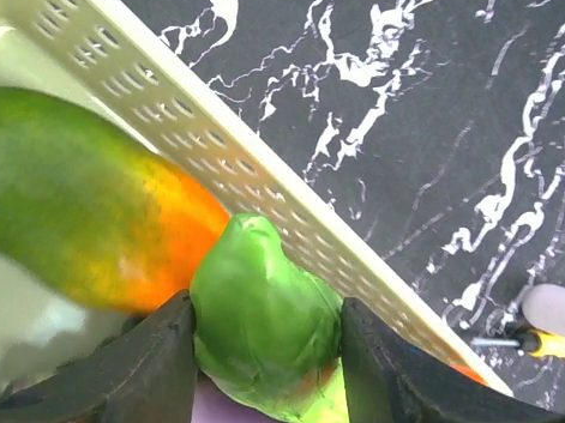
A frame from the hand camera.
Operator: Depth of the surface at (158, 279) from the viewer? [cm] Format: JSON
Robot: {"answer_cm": 18.0}
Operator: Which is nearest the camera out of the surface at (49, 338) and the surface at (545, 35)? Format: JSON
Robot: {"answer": "surface at (49, 338)"}
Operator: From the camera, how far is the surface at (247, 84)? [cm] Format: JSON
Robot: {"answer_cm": 25.5}
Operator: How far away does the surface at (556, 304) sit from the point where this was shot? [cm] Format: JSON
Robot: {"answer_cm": 35.0}
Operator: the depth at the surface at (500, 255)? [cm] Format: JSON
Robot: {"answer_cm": 35.9}
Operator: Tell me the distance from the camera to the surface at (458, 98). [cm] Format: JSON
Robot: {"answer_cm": 32.1}
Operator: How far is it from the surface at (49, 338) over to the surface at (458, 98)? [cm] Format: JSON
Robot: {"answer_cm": 26.2}
